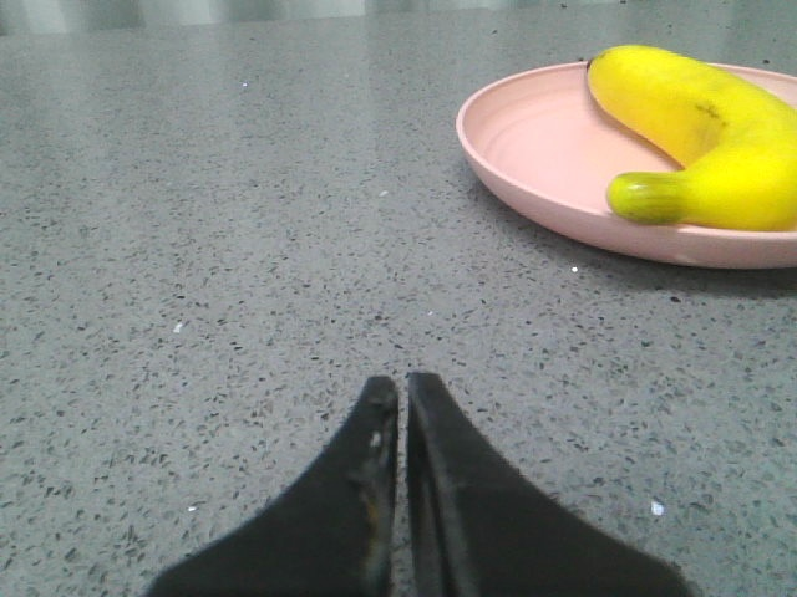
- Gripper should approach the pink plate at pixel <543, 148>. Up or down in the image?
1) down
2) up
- 2
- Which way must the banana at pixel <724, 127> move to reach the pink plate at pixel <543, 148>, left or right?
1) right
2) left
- 2
